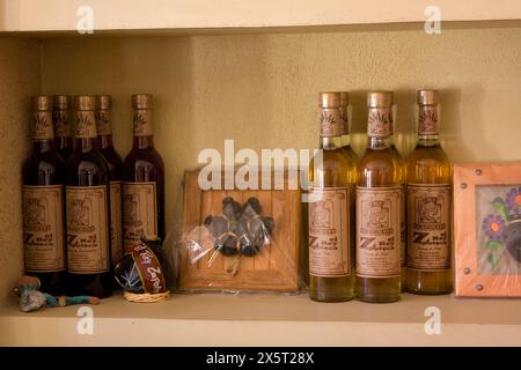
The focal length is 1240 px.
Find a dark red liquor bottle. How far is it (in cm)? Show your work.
Position in the image: (88, 207)
Opposite edges: (83, 96), (90, 295)
Span in the image = sqrt((90 - 83)^2 + (295 - 96)^2) = 199 px
Physical span: about 29.4 cm
Depth = focal length * physical span / span in the image = 1240 * 29.4 / 199 = 183.2 cm
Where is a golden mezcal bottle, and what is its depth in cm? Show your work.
Position in the image: (379, 207)
Opposite edges: (379, 91), (379, 300)
Span in the image = 300 - 91 = 209 px
Physical span: about 29.9 cm
Depth = focal length * physical span / span in the image = 1240 * 29.9 / 209 = 177.4 cm
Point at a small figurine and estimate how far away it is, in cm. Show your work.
Position in the image: (44, 298)
Opposite edges: (14, 290), (98, 303)
Span in the image = sqrt((98 - 14)^2 + (303 - 290)^2) = 85 px
Physical span: about 12.3 cm
Depth = focal length * physical span / span in the image = 1240 * 12.3 / 85 = 179.4 cm
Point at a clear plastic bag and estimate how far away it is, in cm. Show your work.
Position in the image: (240, 241)
Opposite edges: (181, 237), (300, 244)
Span in the image = sqrt((300 - 181)^2 + (244 - 237)^2) = 119 px
Physical span: about 18.1 cm
Depth = focal length * physical span / span in the image = 1240 * 18.1 / 119 = 188.6 cm
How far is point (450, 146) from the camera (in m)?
1.880
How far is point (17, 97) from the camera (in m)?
1.842
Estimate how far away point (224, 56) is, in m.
1.914
